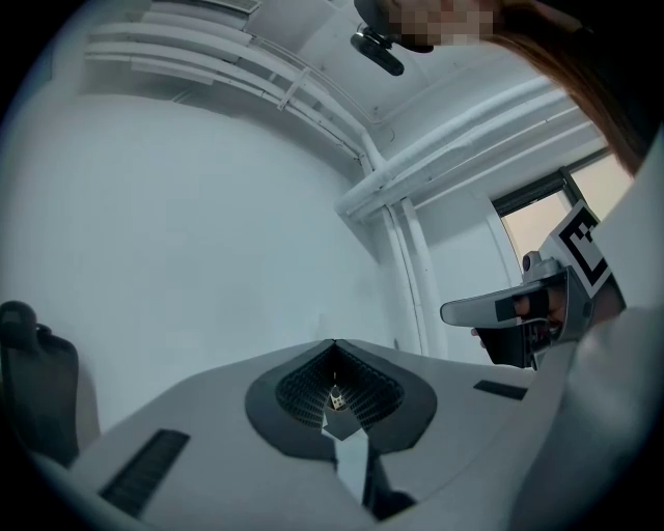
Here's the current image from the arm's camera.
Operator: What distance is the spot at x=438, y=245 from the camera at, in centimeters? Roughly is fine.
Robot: around 111cm
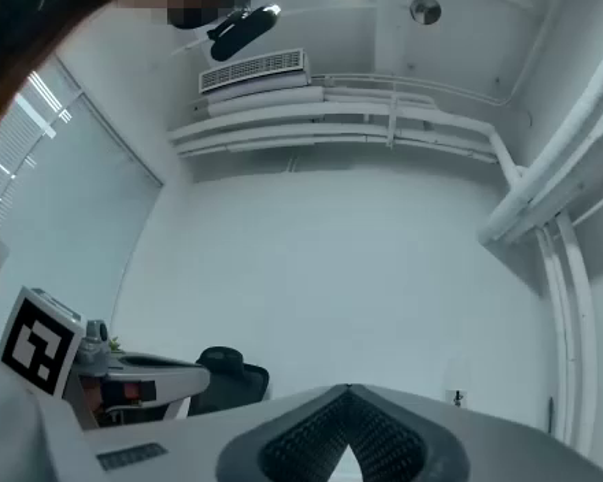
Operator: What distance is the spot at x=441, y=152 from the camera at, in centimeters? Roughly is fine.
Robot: around 165cm
